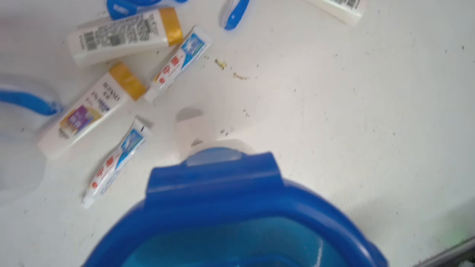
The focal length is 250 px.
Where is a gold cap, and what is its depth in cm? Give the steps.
Pixel: (121, 72)
Opposite edges: (114, 66), (141, 96)
Size in pixels = sqrt((141 - 114)^2 + (96 - 66)^2) = 40 px
Physical size: about 4.3 cm
Distance = focal length * physical size / size in pixels = 250 * 4.3 / 40 = 26.9 cm
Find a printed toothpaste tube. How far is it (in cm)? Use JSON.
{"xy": [138, 132], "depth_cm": 28.5}
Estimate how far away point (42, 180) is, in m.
0.278
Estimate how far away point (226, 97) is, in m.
0.311
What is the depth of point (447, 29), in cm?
36.3
